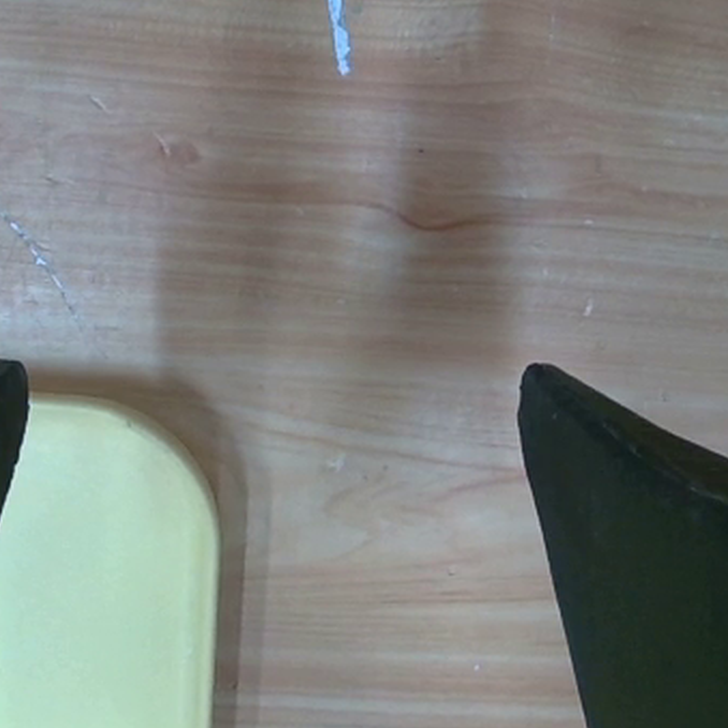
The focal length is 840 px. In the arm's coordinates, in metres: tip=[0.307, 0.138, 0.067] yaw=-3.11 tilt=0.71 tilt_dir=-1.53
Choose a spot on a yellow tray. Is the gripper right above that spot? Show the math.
Yellow tray: at (80, 694)
Going straight down, the gripper lands at: (280, 323)
Error right in the image ≈ -0.053 m
Error up in the image ≈ -0.099 m
Image right, in the arm's axes = (cos(yaw), sin(yaw)) = (cos(-3.11), sin(-3.11)) = (-1.000, -0.032)
Image up, in the arm's axes = (-sin(yaw), cos(yaw)) = (0.032, -1.000)
Move = error right · image right + error up · image up = -0.053 · (-1.000, -0.032) + (-0.099) · (0.032, -1.000) = (0.050, 0.101) m
New position = tip + move = (0.307, 0.138) + (0.050, 0.101) = (0.357, 0.239) m
Length of the move = √(0.050² + 0.101²) = 0.113 m
Lined up (within 0.02 m)? 0.113 ≥ 0.02, so no
